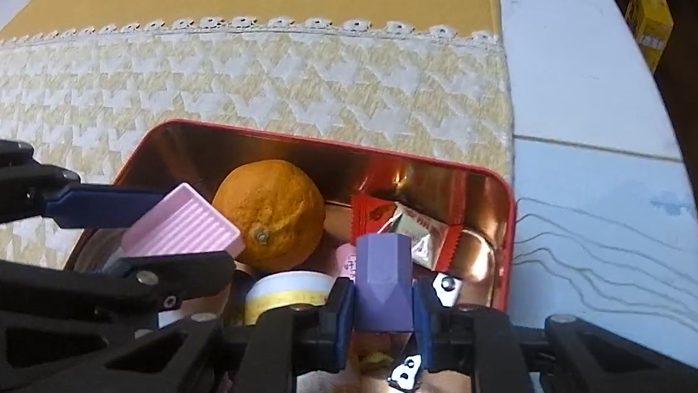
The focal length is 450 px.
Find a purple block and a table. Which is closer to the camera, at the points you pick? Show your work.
Purple block: at (383, 285), depth ~ 13.5 cm
Table: at (574, 63), depth ~ 32.4 cm
Depths: 13.5 < 32.4
Closer: purple block
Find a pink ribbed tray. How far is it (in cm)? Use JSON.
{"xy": [183, 231], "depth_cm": 17.0}
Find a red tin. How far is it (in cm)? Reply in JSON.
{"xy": [505, 231], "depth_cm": 16.9}
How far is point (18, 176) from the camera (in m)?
0.116
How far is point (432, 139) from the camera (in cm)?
27.8
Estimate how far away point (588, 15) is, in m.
0.369
